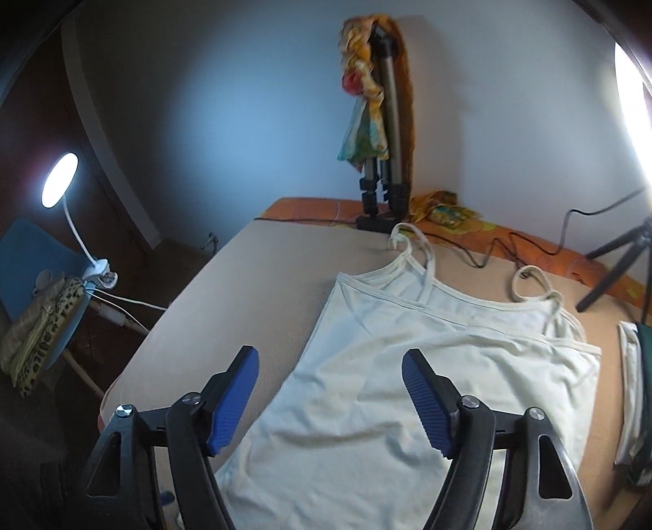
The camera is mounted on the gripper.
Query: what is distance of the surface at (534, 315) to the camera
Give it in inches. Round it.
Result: 9 in
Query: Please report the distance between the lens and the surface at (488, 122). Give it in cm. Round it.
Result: 24 cm
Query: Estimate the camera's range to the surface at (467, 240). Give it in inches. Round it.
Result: 13 in
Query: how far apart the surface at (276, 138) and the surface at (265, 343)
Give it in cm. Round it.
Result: 42 cm
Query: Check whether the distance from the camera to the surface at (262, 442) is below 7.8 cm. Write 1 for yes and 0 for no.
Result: 0
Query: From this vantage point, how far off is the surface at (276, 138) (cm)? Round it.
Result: 46 cm
